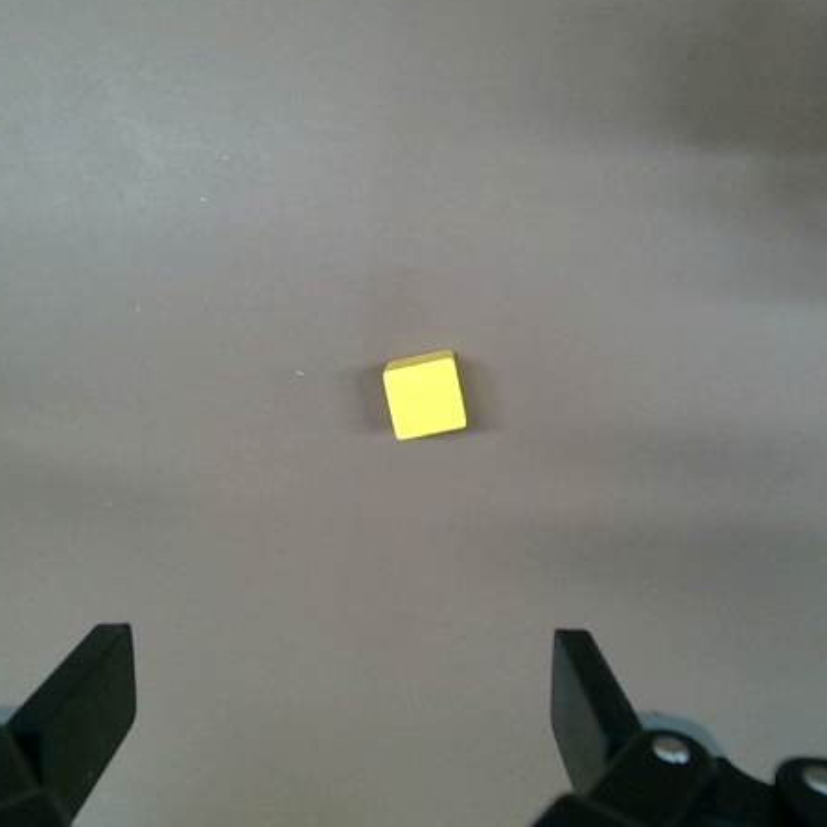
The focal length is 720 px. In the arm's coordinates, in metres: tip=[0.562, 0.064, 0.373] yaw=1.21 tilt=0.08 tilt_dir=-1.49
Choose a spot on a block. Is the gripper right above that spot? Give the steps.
Block: pixel (424, 400)
Going straight down, the gripper lands at: (409, 405)
Offset right in the image ≈ 0.011 m
Offset up in the image ≈ 0.003 m
Image right, in the arm's axes = (cos(yaw), sin(yaw)) = (cos(1.21), sin(1.21)) = (0.353, 0.936)
Image up, in the arm's axes = (-sin(yaw), cos(yaw)) = (-0.936, 0.353)
Move = offset right × image right + offset up × image up = 0.011 × (0.353, 0.936) + 0.003 × (-0.936, 0.353) = (0.001, 0.011) m
Goal = tip + move = (0.562, 0.064) + (0.001, 0.011) = (0.563, 0.075) m
Length of the move = √(0.001² + 0.011²) = 0.011 m
Lined up (within 0.02 m)? 0.011 < 0.02, so yes
